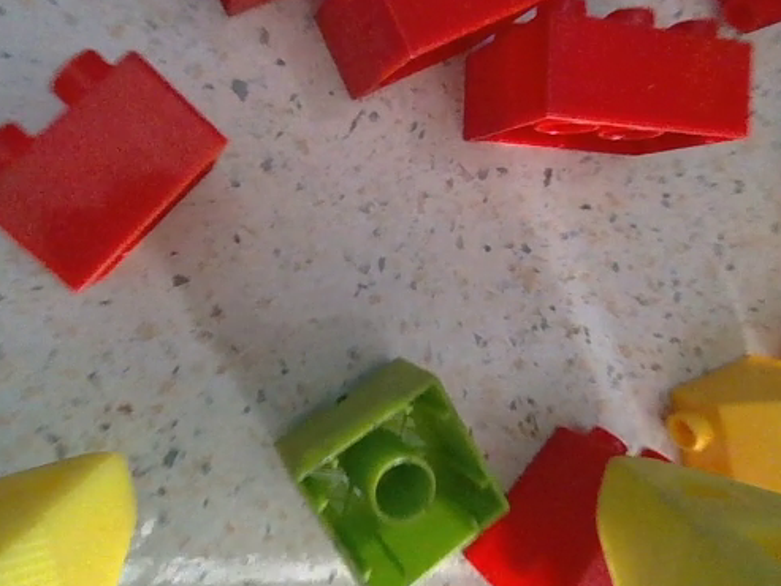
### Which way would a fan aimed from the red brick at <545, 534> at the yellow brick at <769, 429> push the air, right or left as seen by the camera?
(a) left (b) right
b

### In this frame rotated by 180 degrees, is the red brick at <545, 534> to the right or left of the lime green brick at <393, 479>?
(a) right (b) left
b

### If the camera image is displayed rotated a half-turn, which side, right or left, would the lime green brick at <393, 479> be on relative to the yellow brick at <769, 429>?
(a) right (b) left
a

